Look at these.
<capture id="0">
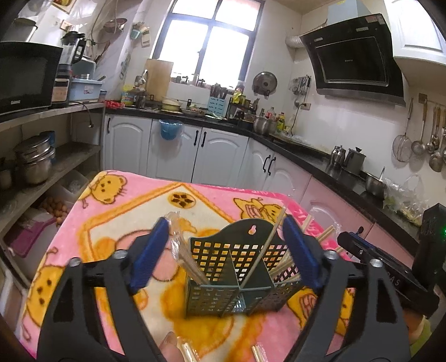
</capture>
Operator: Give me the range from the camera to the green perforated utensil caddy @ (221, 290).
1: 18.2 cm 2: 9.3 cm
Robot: 1
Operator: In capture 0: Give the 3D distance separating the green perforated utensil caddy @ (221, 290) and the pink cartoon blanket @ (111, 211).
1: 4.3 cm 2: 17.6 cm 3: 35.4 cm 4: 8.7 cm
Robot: 3
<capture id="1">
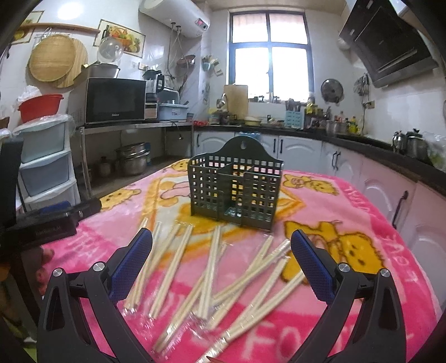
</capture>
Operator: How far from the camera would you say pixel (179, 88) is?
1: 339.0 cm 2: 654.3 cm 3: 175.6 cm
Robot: 3
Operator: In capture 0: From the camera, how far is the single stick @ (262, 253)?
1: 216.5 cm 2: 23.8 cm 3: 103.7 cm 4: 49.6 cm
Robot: 2
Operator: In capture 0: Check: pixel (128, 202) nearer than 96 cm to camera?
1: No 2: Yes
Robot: 2
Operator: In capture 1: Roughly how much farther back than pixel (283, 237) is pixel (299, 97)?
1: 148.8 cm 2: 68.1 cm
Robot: 1
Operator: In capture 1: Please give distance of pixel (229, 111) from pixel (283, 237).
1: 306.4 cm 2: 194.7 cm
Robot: 2
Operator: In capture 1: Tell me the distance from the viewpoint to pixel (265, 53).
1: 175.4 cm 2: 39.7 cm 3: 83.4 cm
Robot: 1
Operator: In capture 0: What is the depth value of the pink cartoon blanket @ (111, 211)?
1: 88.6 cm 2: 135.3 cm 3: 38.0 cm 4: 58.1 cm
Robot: 3
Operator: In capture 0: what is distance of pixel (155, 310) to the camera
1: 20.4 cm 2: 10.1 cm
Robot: 1
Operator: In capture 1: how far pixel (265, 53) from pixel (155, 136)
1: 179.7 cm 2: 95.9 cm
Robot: 1
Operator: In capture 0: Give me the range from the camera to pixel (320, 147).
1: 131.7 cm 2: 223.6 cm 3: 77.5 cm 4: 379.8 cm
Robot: 1
